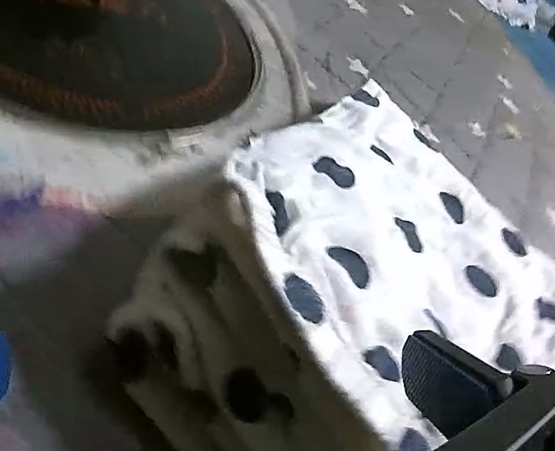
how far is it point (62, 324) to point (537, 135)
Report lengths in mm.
529 mm
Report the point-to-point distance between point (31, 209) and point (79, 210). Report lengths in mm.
20 mm
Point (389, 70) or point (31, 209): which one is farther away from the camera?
Point (389, 70)
